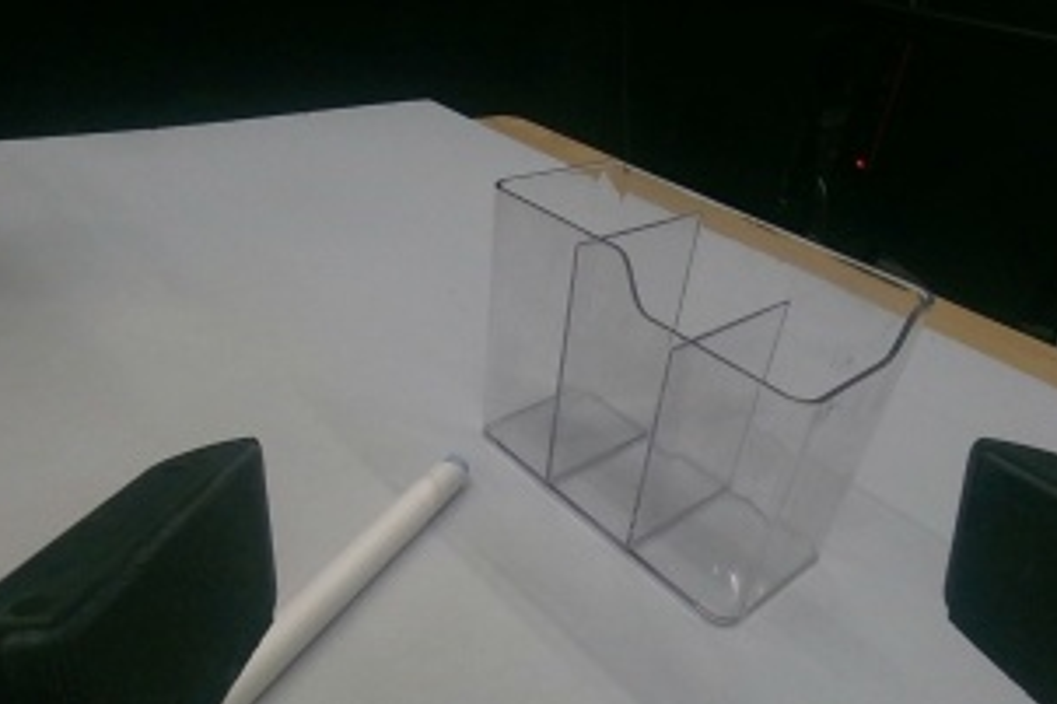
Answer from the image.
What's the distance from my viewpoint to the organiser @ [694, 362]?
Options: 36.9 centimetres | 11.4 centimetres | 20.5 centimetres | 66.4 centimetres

20.5 centimetres

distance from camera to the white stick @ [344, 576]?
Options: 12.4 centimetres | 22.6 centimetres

22.6 centimetres

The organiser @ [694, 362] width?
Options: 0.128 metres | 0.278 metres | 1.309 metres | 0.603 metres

0.128 metres

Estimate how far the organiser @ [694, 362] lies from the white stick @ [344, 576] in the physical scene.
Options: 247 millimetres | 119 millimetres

119 millimetres

